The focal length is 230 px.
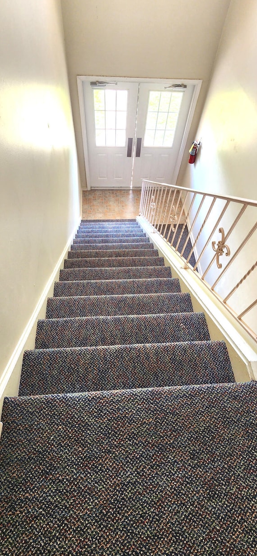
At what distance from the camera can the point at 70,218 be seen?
9.88 feet

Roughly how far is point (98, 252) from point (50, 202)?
0.76 metres

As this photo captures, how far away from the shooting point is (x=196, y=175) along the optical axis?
3.97 m

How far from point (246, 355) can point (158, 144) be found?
4.46 metres

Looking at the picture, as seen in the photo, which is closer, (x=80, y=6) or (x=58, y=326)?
(x=58, y=326)

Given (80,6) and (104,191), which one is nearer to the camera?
(80,6)

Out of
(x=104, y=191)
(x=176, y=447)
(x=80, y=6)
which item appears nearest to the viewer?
(x=176, y=447)

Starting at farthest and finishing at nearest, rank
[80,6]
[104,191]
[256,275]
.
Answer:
[104,191] > [80,6] > [256,275]

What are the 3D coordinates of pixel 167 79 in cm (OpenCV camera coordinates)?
(57, -289, 359)

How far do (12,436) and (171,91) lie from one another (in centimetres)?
470

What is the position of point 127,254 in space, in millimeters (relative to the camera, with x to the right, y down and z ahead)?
(-15, -233, 2464)

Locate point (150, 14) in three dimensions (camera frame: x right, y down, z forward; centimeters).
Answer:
(26, -321, 306)

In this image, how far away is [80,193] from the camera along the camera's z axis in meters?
4.53

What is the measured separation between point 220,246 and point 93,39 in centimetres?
363

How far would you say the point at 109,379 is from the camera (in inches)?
35.9

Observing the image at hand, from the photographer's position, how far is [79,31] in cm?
314

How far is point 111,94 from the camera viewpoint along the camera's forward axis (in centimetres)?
382

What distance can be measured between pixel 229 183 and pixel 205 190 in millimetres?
812

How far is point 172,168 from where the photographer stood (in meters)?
4.78

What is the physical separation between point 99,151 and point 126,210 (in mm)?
1176

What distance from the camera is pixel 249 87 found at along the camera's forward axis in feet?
8.13

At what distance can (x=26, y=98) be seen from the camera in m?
1.30
